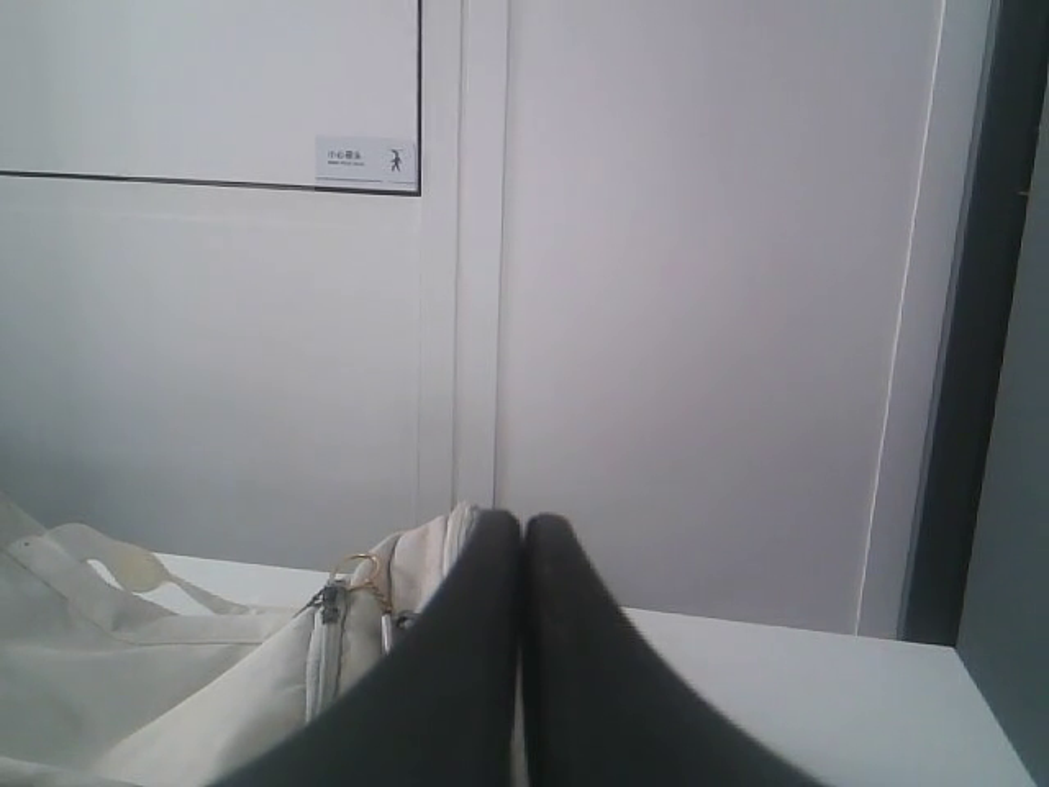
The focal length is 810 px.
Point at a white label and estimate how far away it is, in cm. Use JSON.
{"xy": [351, 163], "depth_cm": 115.4}
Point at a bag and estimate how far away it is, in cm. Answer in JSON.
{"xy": [125, 689], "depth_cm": 49.3}
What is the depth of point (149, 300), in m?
1.26
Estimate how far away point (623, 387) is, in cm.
115.6
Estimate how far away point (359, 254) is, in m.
1.19
